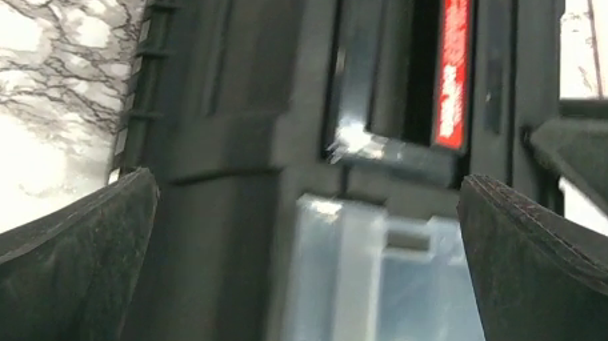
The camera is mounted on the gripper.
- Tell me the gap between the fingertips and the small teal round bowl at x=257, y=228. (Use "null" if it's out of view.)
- null
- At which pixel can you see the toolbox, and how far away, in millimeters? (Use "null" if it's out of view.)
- x=302, y=63, 183 mm
